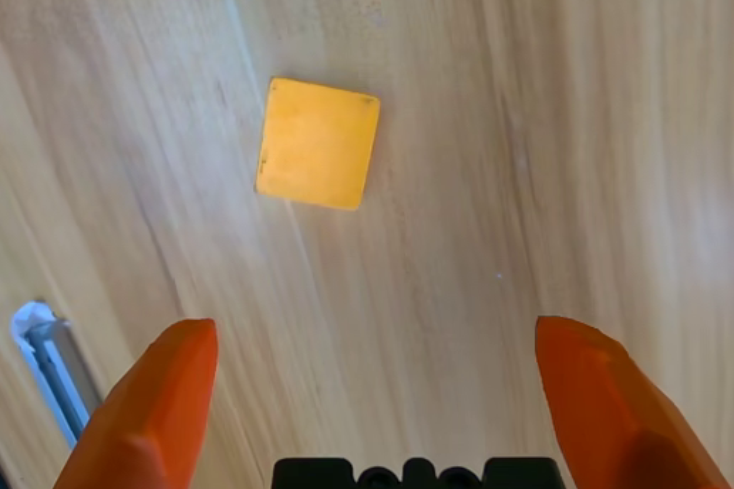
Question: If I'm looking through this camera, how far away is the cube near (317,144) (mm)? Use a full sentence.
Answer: The distance from the camera to the cube near (317,144) is 193 millimeters.

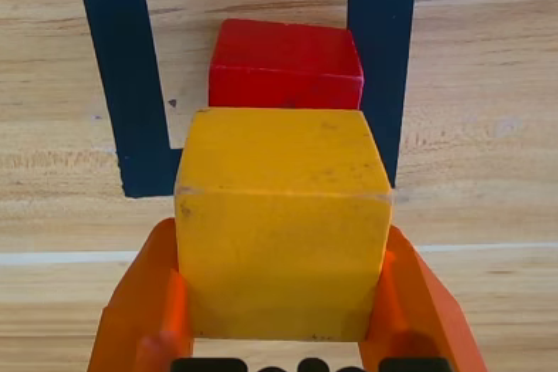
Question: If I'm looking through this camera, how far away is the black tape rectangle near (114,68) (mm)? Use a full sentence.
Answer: The distance from the camera to the black tape rectangle near (114,68) is 186 millimeters.

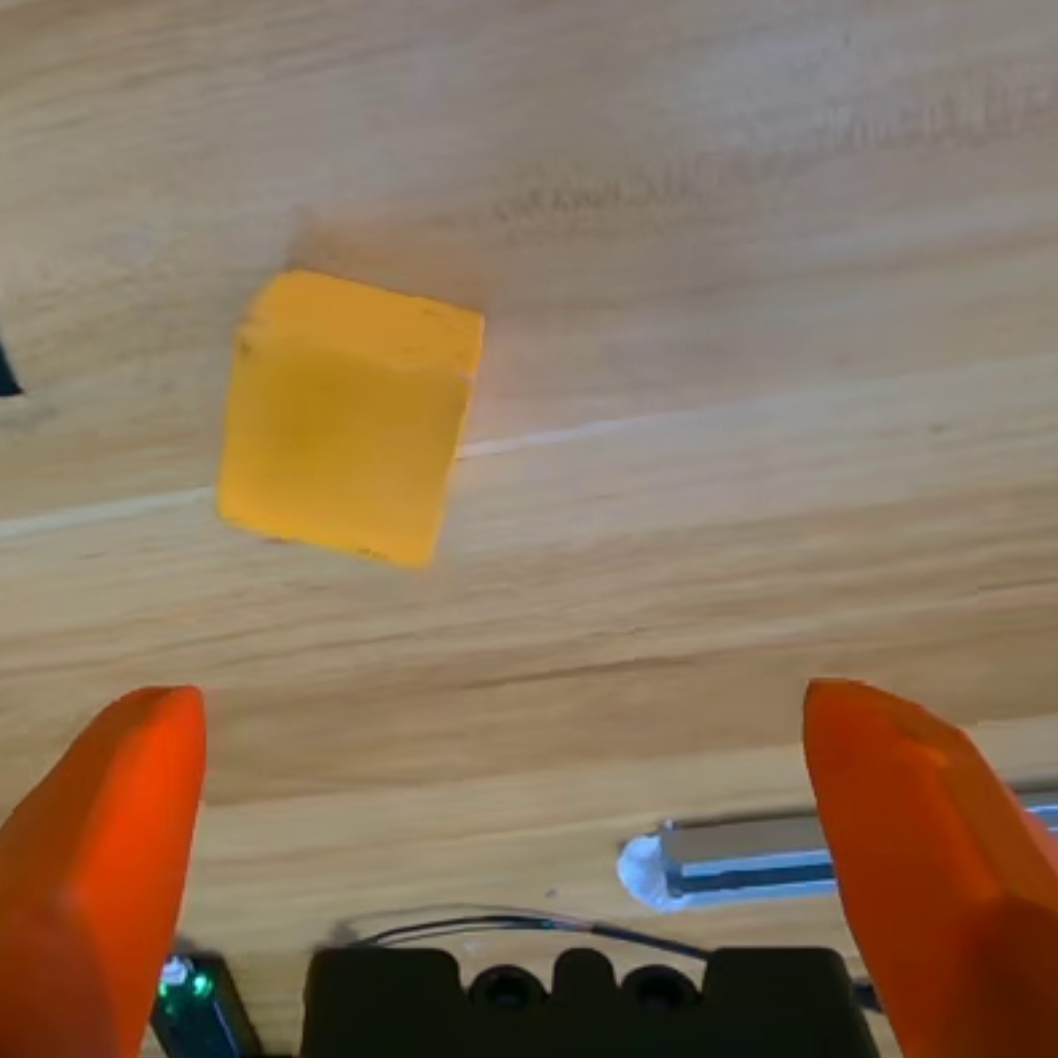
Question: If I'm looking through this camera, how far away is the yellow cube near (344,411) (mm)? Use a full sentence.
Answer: The distance from the camera to the yellow cube near (344,411) is 177 millimeters.

